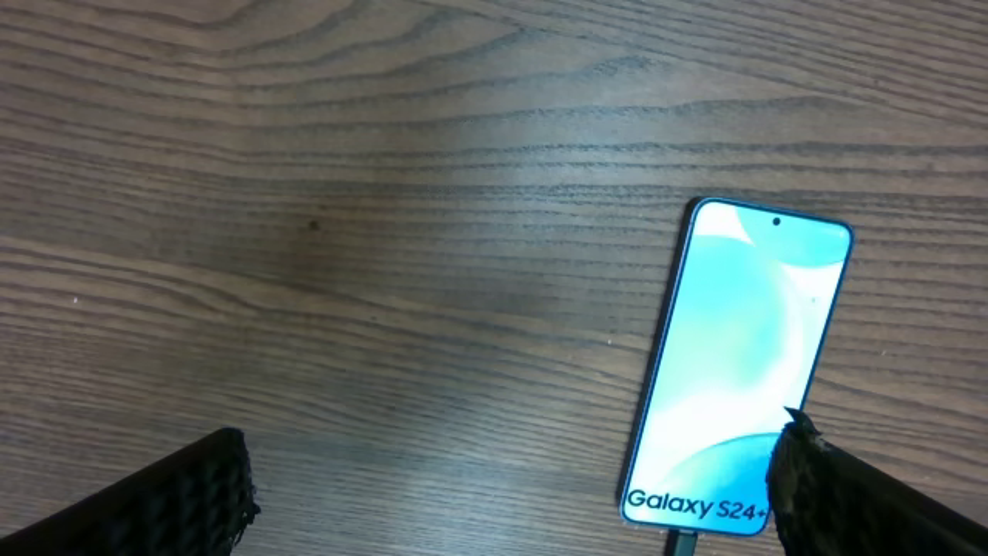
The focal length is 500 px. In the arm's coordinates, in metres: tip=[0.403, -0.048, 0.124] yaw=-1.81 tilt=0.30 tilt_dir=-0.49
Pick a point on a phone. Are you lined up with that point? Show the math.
Phone: at (763, 255)
Where the gripper would land: (471, 306)
Gap right in the picture ≈ 0.127 m
Gap up in the picture ≈ 0.024 m
Picture right, in the arm's axes = (cos(yaw), sin(yaw)) = (cos(-1.81), sin(-1.81)) = (-0.237, -0.972)
Picture up, in the arm's axes = (-sin(yaw), cos(yaw)) = (0.972, -0.237)
Move = gap right × picture right + gap up × picture up = 0.127 × (-0.237, -0.972) + 0.024 × (0.972, -0.237) = (-0.007, -0.129) m
Target = tip + move = (0.403, -0.048) + (-0.007, -0.129) = (0.396, -0.177) m
Length of the move = √((-0.007)² + (-0.129)²) = 0.129 m
Lined up (within 0.02 m)? 0.129 ≥ 0.02, so no
